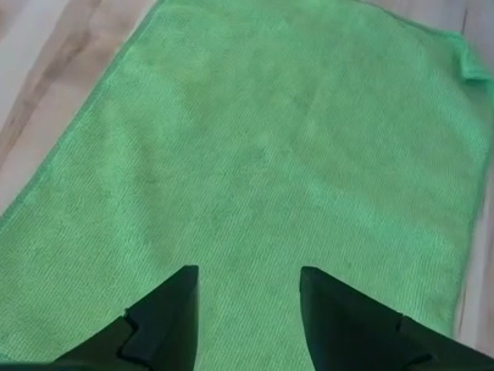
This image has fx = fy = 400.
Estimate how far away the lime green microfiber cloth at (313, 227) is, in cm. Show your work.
Real size ≈ 29.7 cm
Opposite edges: (63, 138), (461, 280)
Apparent size = √((461 − 63)² + (280 − 138)²) = 423 px
Depth = focal length × real size / apparent size = 400 × 29.7 / 423 = 28.1 cm
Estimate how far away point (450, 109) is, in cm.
32.2
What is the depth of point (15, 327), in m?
0.235
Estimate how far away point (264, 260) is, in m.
0.263
